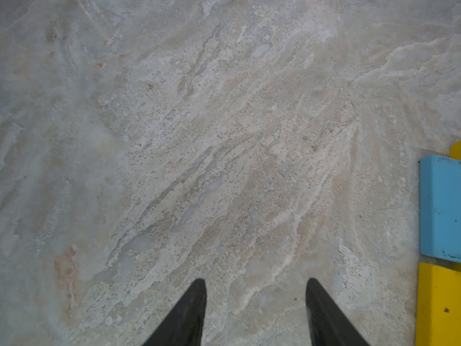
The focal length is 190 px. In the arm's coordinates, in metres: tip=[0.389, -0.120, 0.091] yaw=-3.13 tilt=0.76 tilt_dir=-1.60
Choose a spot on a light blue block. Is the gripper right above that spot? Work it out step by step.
Light blue block: pixel (442, 189)
Where the gripper would land: (254, 264)
Offset right in the image ≈ 0.171 m
Offset up in the image ≈ 0.059 m
Image right, in the arm's axes = (cos(yaw), sin(yaw)) = (cos(-3.13), sin(-3.13)) = (-1.000, -0.012)
Image up, in the arm's axes = (-sin(yaw), cos(yaw)) = (0.012, -1.000)
Move = offset right × image right + offset up × image up = 0.171 × (-1.000, -0.012) + 0.059 × (0.012, -1.000) = (-0.170, -0.061) m
Goal = tip + move = (0.389, -0.120) + (-0.170, -0.061) = (0.219, -0.181) m
Length of the move = √((-0.170)² + (-0.061)²) = 0.181 m
Lined up (within 0.02 m)? 0.181 ≥ 0.02, so no
